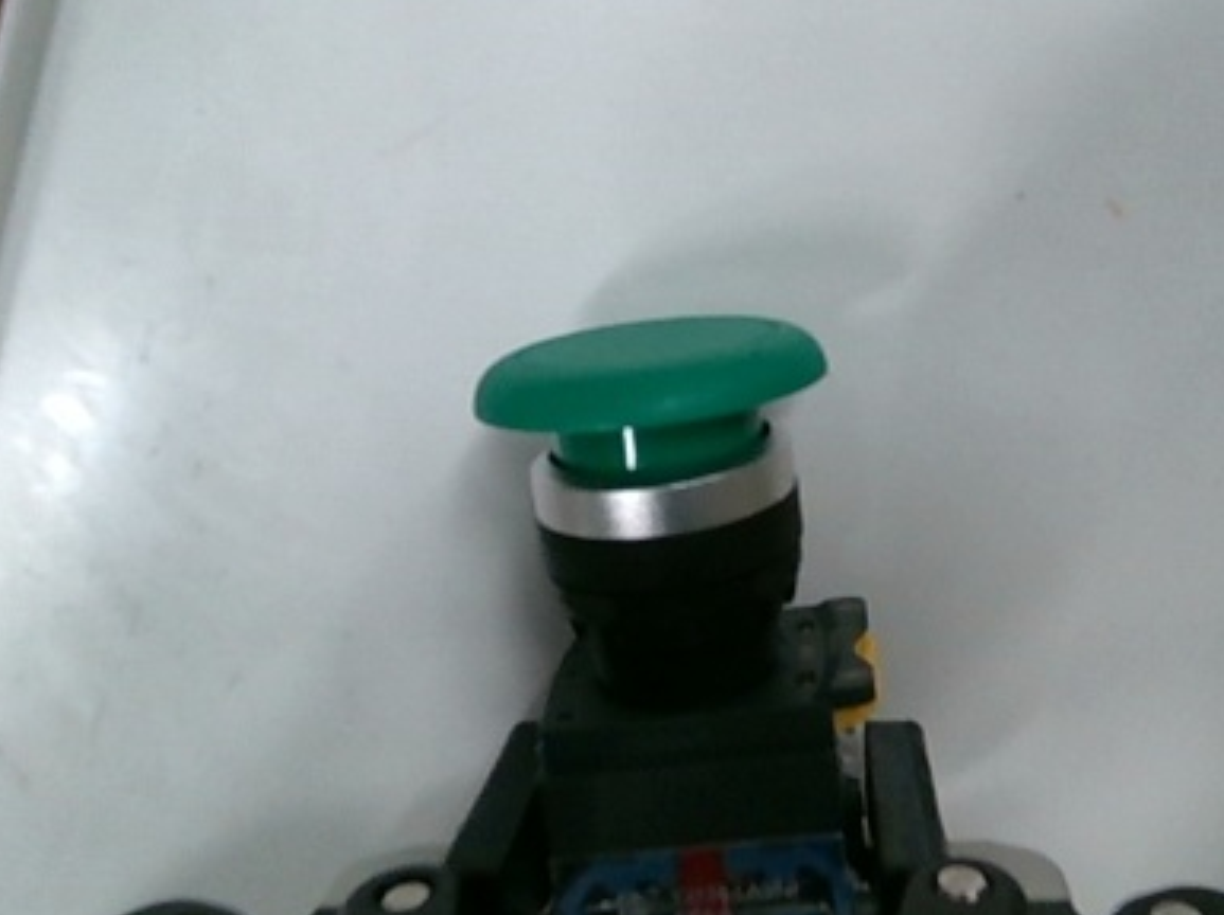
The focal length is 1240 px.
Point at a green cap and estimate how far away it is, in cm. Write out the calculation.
Position in the image: (653, 401)
Opposite edges: (492, 422), (811, 382)
Size in the image = sqrt((811 - 492)**2 + (422 - 382)**2) = 321 px
Physical size ~ 3.4 cm
Distance from the camera = focal length * physical size / size in the image = 1240 * 3.4 / 321 = 13.1 cm
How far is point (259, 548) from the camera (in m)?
0.16
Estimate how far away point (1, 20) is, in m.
0.15
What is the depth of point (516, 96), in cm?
15.4
